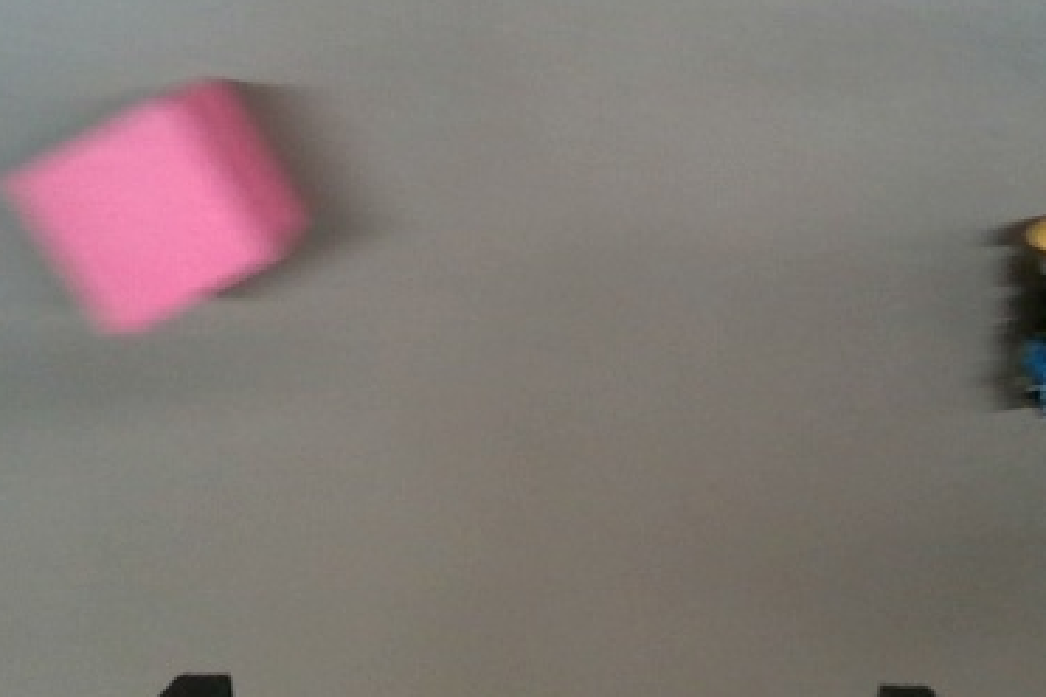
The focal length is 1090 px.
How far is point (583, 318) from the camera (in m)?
0.43
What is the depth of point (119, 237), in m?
0.35
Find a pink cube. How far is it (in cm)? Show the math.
Position in the image: (161, 206)
Endpoints: (53, 263), (268, 151)
Size in pixels = √((268 − 53)² + (263 − 151)²) = 242 px
Actual size ≈ 8.0 cm
Distance from the camera = focal length × actual size ÷ size in pixels = 1090 × 8.0 ÷ 242 = 36.0 cm
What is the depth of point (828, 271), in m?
0.43
